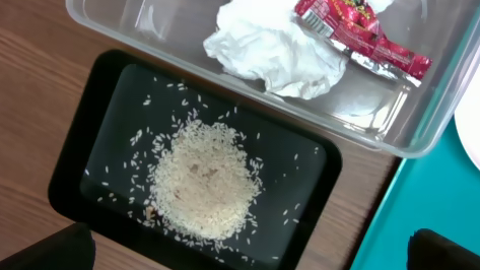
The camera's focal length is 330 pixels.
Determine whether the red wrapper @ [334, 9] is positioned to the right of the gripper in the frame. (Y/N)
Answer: Y
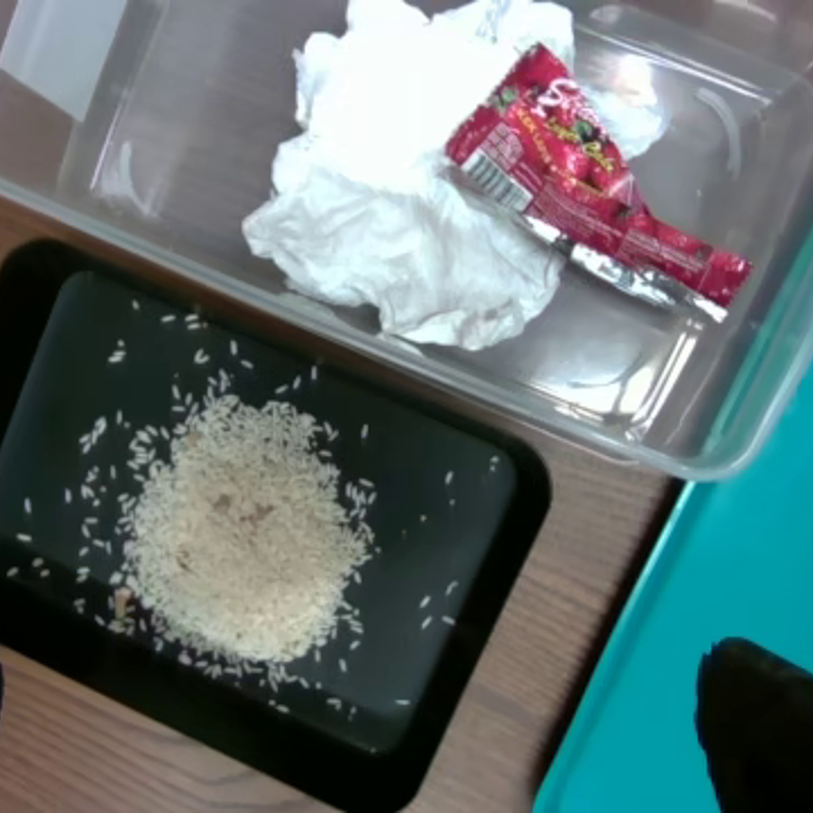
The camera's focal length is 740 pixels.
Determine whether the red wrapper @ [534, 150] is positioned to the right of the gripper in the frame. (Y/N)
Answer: Y
